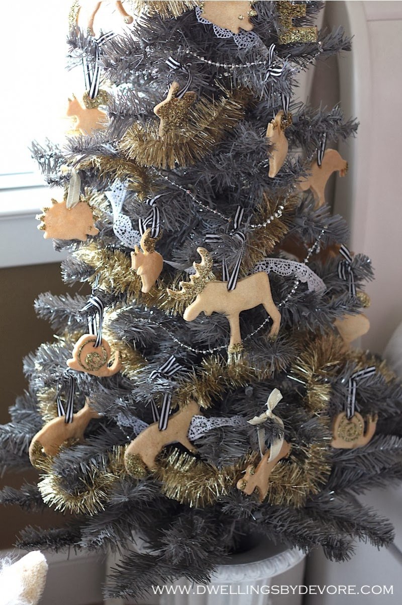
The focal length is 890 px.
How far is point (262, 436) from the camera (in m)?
0.98
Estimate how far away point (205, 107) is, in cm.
91.7
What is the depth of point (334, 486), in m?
1.11
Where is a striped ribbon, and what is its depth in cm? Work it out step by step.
Position in the image: (242, 240)
Opposite edges: (228, 289), (237, 206)
Size in the image = √((237 - 228)² + (289 - 206)²) = 83 px
True size ≈ 8.7 cm
Depth = focal length · true size / size in the image = 890 · 8.7 / 83 = 93.3 cm
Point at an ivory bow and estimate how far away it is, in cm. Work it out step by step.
Position in the image: (261, 429)
Opposite edges: (268, 461), (274, 388)
Size in the image = √((274 - 268)² + (461 - 388)²) = 73 px
True size ≈ 8.0 cm
Depth = focal length · true size / size in the image = 890 · 8.0 / 73 = 97.5 cm
